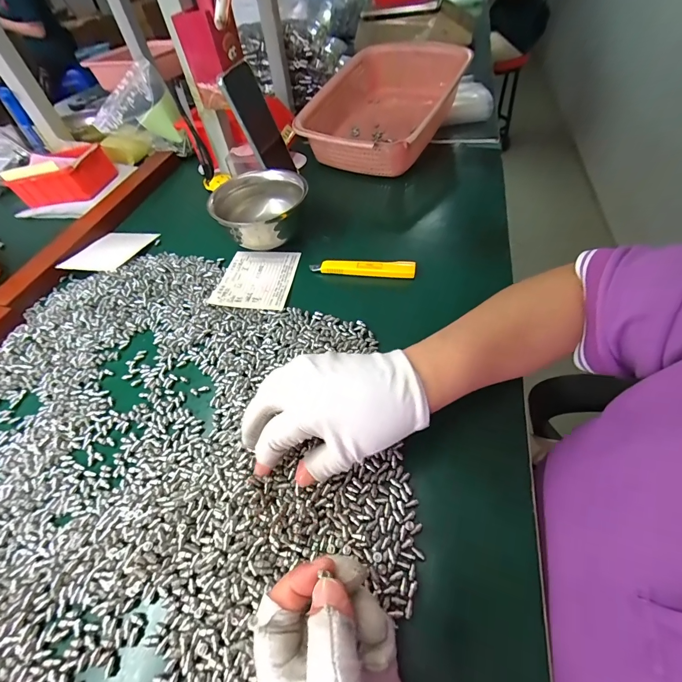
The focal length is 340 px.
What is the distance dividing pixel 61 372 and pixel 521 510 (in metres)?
0.459

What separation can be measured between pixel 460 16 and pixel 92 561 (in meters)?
1.244

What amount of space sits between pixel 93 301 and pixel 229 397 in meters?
0.223

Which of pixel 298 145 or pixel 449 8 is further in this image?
pixel 449 8

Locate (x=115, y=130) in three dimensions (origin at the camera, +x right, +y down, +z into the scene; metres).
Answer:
(-0.398, -0.371, 0.598)

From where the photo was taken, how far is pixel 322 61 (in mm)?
674

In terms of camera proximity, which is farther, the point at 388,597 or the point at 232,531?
the point at 232,531

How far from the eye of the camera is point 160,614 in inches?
8.93

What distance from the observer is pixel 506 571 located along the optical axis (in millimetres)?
234

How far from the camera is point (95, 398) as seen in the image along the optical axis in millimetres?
337

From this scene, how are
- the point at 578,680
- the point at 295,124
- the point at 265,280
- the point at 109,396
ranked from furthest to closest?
the point at 295,124
the point at 265,280
the point at 109,396
the point at 578,680

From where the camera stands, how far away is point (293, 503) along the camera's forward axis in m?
0.249

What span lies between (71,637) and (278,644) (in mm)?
166

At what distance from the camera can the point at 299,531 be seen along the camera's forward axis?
23.9 centimetres

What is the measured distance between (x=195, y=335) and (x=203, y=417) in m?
0.101

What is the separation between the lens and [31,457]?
11.92 inches

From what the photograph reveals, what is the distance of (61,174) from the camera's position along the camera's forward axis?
52.3 centimetres

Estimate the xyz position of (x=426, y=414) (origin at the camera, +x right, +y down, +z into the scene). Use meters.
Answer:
(0.059, 0.051, 0.236)

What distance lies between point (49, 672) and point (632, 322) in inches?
17.82

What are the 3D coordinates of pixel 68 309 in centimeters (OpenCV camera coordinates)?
(-31.5, -3.6, 39.2)

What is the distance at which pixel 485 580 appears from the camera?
23.1 cm

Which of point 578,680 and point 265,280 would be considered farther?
point 265,280

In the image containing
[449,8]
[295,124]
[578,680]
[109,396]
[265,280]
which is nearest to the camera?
[578,680]
